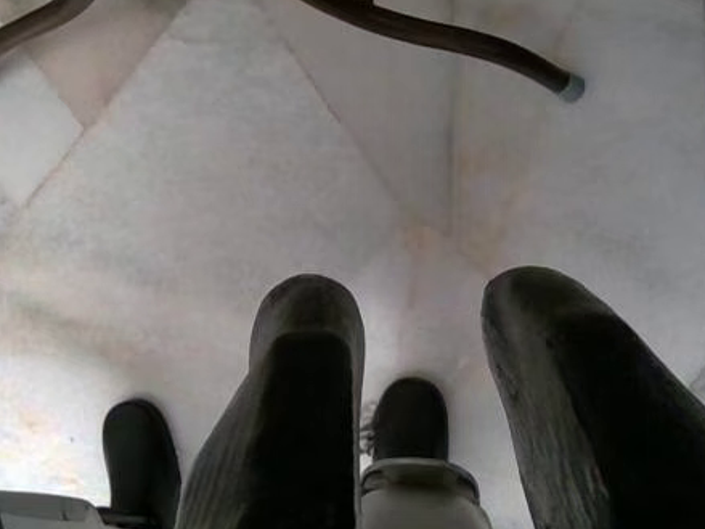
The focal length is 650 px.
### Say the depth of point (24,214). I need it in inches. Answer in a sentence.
The distance between the lens and point (24,214) is 26.4 inches.

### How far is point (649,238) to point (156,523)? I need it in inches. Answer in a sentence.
The estimated distance from point (156,523) to point (649,238) is 21.0 inches.

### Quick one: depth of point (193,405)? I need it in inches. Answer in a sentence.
Seen from the camera, point (193,405) lies at a depth of 25.2 inches.

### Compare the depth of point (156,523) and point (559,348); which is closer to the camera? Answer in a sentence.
Measured from the camera, the closer of point (156,523) and point (559,348) is point (559,348).

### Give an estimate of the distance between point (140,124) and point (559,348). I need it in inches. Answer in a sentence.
As the crow flies, point (140,124) to point (559,348) is 25.8 inches.

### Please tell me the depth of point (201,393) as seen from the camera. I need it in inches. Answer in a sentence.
Relative to the camera, point (201,393) sits at a depth of 25.2 inches.

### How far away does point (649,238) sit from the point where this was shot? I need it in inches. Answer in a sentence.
From the viewpoint of this photo, point (649,238) is 24.5 inches away.

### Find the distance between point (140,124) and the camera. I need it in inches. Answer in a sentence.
Point (140,124) appears at a camera distance of 26.2 inches.

